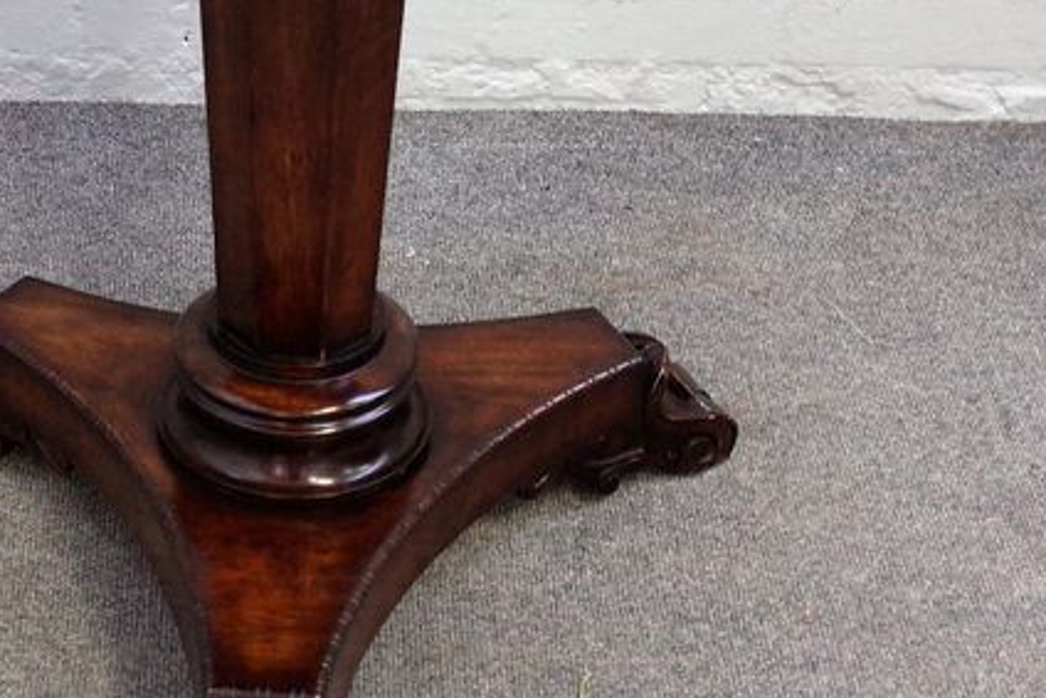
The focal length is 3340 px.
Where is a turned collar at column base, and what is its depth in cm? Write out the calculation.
Pixel: (294, 413)
Edges: (159, 410), (428, 415)
Apparent span = √((428 − 159)² + (415 − 410)²) = 269 px
Physical span ≈ 15.6 cm
Depth = focal length × physical span / apparent span = 3340 × 15.6 / 269 = 193.7 cm
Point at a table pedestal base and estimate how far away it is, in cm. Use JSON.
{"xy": [292, 553], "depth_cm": 189.0}
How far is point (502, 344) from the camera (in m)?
2.067
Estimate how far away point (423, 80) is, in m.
2.509
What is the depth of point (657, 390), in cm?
206.8
